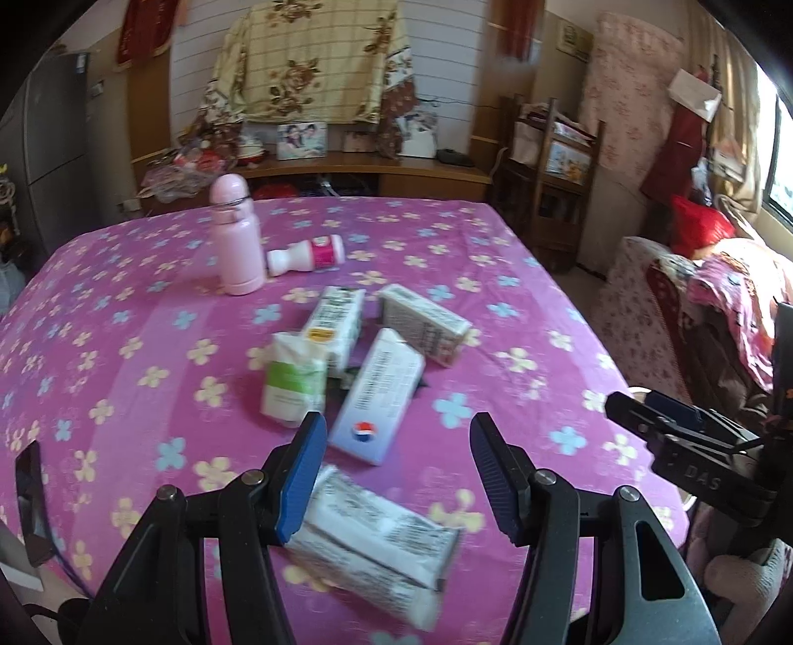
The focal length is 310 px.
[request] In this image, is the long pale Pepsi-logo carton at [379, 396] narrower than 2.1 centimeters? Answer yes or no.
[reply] no
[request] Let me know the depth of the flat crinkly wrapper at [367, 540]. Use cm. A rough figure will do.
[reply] 17 centimeters
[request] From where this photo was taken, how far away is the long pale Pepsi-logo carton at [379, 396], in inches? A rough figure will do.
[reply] 10 inches
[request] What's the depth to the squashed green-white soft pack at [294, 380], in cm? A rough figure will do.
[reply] 25 centimeters
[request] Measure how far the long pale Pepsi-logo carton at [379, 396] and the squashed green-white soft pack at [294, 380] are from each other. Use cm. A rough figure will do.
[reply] 7 centimeters
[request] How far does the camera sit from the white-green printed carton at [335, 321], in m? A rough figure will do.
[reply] 0.30 meters
